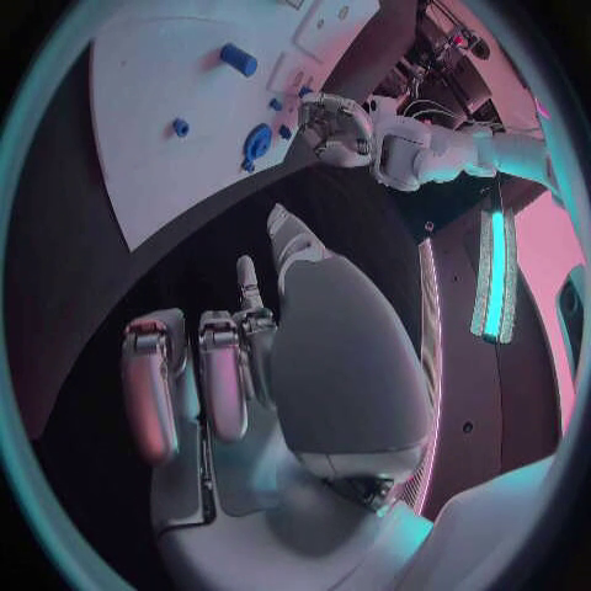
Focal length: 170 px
(1) distance the spot at (164, 206) and the spot at (408, 261)
Measure in cm. No need to be exact. Spell it out.
Solution: Two hundred twenty-four centimetres.
(2) Between the spot at (346, 185) and the spot at (282, 139), which is further from where the shot was taken?
Solution: The spot at (346, 185).
(3) From the spot at (436, 225), how far is the spot at (228, 126), in cm? No need to be exact. Spell it out.
Solution: Three hundred eleven centimetres.
(4) I want to know how far the spot at (257, 111) is from the spot at (346, 185). Measure in cm. No need to be exact. Spell it out.
Solution: One hundred forty-six centimetres.
(5) how far away is the spot at (228, 126) from the camera in this shot
Measure in cm. No need to be exact. Spell it out.
Solution: Eighteen centimetres.
(6) How far away from the viewer does the spot at (408, 261) sit, in cm? No need to be exact. Spell it out.
Solution: One hundred seventy-two centimetres.
(7) How much greater is the camera distance to the spot at (436, 225) than to the spot at (257, 111), in cm? No need to be exact. Spell it out.
Solution: One hundred seventy-nine centimetres.
(8) Please tell me the depth of the spot at (164, 206) as seen from the camera. Measure in cm. No need to be exact. Spell it out.
Solution: Eighteen centimetres.
